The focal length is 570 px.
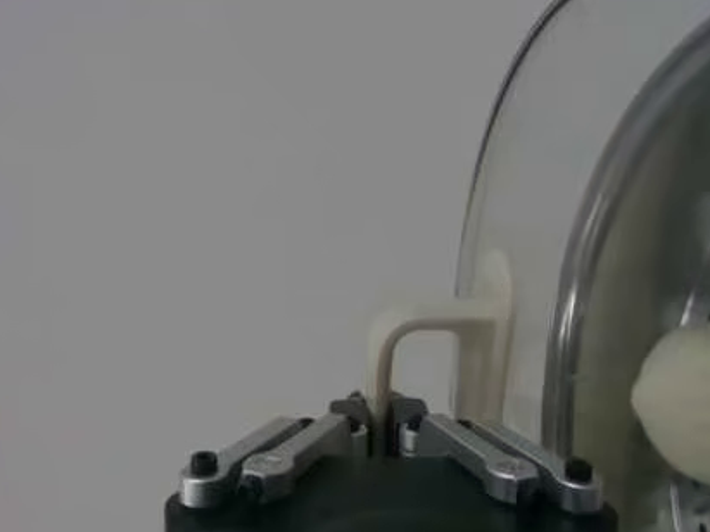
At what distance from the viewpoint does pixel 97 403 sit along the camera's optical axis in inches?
20.17

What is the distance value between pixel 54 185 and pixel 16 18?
138 mm

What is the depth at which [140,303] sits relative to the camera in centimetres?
49.7

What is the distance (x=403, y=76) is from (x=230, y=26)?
146 mm

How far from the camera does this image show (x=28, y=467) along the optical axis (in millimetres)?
522

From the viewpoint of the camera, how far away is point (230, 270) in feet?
1.609

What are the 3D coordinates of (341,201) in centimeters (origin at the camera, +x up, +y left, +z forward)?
(5.5, 1.2, 48.0)

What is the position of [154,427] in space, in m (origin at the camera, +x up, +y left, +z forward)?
(-0.147, 0.182, 0.516)

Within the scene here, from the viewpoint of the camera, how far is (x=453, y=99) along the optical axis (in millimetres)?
466

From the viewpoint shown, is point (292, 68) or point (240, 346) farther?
point (240, 346)

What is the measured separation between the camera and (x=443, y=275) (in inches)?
19.31

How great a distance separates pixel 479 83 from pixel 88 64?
12.67 inches

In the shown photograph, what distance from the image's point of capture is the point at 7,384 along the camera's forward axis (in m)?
0.510

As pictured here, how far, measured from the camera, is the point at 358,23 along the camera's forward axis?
0.457 meters

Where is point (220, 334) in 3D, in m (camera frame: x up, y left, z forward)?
(-0.060, 0.119, 0.500)

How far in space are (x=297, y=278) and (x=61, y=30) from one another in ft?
0.925

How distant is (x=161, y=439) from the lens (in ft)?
1.697

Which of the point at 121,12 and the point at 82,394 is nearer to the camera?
the point at 121,12

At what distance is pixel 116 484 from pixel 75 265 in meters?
0.207

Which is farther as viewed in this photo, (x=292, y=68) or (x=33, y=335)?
(x=33, y=335)

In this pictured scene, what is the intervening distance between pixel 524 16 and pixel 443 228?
183 millimetres
